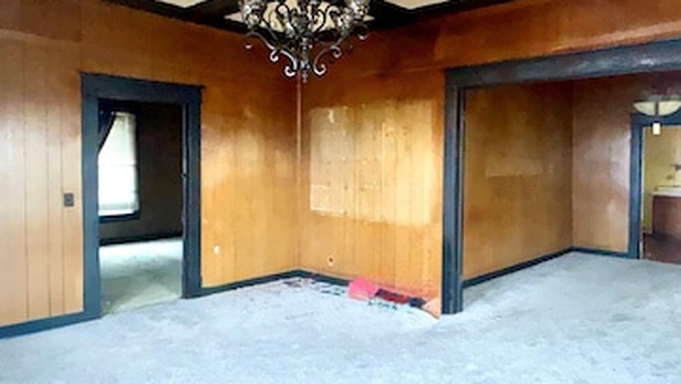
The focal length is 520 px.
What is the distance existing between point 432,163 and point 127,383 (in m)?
3.02

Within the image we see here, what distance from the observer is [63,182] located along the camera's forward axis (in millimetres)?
4612

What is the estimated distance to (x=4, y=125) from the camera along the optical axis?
14.1 feet

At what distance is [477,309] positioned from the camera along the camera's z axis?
15.9ft

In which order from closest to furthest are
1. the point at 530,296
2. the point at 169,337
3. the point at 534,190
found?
1. the point at 169,337
2. the point at 530,296
3. the point at 534,190

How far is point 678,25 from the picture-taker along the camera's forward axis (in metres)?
3.18

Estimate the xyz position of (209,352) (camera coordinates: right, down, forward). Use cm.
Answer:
(-92, 116, 389)

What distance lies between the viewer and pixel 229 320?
4654mm

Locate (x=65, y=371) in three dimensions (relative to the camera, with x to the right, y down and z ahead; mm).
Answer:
(-1766, 1168, 3621)

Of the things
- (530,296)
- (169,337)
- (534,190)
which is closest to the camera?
(169,337)

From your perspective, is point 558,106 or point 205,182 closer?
point 205,182

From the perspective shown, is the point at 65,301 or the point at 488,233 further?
the point at 488,233

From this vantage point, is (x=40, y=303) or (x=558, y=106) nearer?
(x=40, y=303)

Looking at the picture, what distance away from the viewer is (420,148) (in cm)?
499

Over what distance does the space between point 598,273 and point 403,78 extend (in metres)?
3.54

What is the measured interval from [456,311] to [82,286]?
330 centimetres

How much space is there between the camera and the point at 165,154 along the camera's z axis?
10.2 meters

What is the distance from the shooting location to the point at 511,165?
6.23 m

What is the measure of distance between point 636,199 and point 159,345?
6.34 meters

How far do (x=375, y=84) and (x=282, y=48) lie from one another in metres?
2.29

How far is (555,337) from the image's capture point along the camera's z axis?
3971 millimetres

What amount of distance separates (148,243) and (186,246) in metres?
4.59

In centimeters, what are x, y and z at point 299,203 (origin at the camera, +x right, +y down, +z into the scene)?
(-45, 13, 629)
